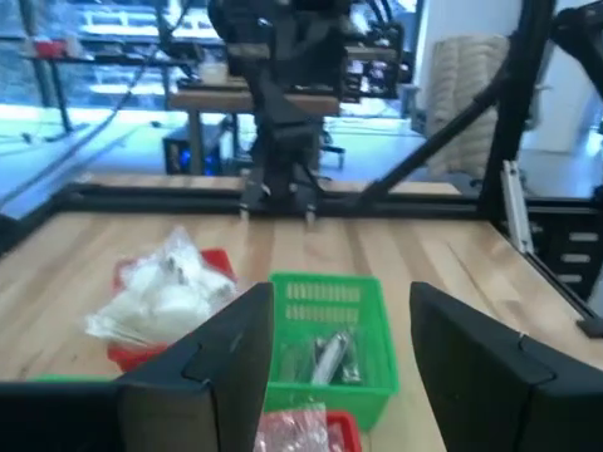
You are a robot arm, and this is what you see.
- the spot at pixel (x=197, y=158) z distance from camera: 79 in
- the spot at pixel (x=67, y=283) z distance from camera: 20 in
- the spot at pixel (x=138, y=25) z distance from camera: 161 in
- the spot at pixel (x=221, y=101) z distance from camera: 73 in
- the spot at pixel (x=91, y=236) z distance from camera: 24 in
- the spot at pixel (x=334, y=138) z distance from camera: 165 in
